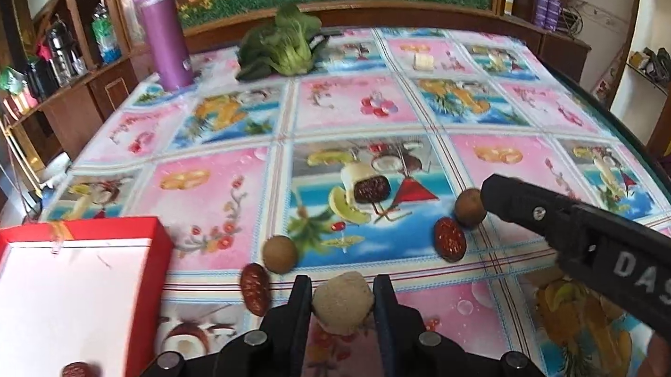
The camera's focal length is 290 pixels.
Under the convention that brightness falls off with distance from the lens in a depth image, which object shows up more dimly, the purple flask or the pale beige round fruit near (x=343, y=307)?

The purple flask

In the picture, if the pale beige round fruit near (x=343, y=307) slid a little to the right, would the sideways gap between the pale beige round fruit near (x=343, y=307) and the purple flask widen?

Yes

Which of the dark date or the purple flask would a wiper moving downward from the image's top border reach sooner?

The purple flask

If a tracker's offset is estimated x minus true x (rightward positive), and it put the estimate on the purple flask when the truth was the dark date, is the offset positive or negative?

Negative

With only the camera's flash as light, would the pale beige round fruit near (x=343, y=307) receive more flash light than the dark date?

Yes

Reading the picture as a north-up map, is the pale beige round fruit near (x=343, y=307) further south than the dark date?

Yes

